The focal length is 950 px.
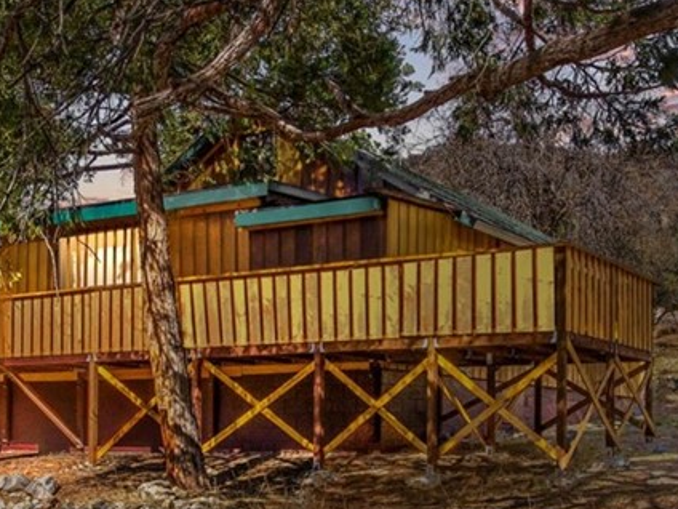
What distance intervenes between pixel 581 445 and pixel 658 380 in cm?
1205

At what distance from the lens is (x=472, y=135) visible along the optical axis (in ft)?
30.6

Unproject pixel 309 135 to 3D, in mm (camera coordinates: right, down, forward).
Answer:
(-263, -1006, 8218)

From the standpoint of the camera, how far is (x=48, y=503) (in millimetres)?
12400

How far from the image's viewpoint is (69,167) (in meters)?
7.02

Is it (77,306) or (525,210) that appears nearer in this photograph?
(77,306)

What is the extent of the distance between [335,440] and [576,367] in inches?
138

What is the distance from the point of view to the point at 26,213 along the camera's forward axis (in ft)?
22.3

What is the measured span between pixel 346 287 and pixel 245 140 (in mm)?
2835

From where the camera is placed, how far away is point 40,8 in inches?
280

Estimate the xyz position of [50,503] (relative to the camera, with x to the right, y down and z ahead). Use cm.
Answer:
(-391, 336, 1242)

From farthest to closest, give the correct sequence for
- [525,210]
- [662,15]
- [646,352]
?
[525,210] → [646,352] → [662,15]

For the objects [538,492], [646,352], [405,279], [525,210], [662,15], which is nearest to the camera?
[662,15]

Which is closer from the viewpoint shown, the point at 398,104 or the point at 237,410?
the point at 398,104

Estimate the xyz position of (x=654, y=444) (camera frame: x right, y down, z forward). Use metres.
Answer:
(4.92, 2.98, 14.88)

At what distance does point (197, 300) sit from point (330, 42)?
6.36m

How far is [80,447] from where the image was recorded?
56.3 feet

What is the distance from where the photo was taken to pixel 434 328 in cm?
1259

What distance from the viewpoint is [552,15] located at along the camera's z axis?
8.41 m

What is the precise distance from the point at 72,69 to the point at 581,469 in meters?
8.26

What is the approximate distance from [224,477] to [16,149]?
25.3 feet

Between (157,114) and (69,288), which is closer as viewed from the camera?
(157,114)

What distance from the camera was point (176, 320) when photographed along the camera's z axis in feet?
41.1
